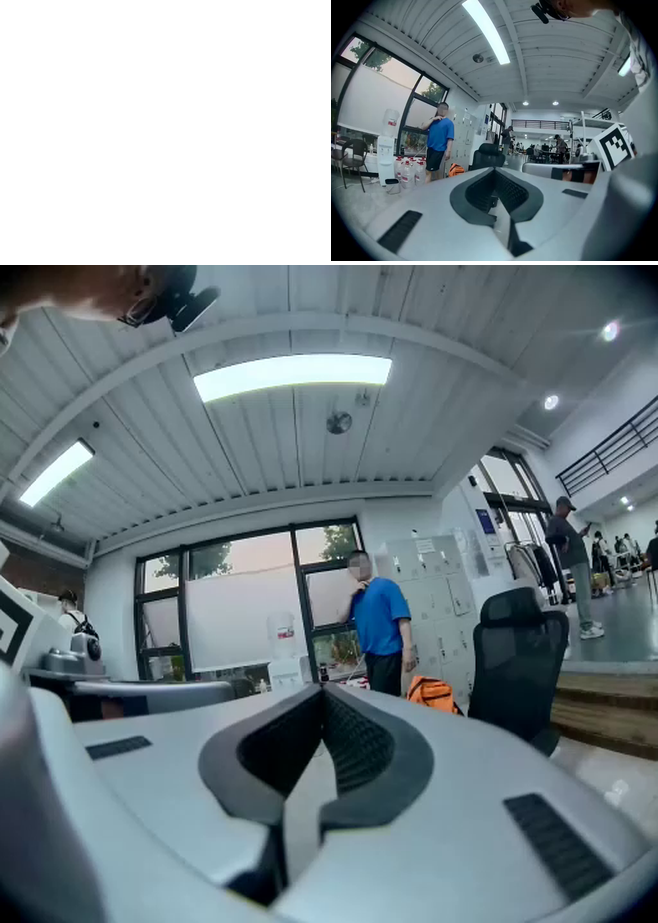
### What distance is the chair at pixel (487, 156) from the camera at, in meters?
About 1.2 m

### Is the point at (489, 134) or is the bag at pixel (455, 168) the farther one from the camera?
The point at (489, 134)

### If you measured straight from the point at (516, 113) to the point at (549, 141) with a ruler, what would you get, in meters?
About 3.1 m

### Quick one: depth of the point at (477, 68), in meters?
About 1.6 m

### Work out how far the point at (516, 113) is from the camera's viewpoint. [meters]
About 5.5 m

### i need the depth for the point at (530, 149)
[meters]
About 4.2 m

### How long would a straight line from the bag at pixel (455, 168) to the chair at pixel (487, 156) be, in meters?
About 0.5 m

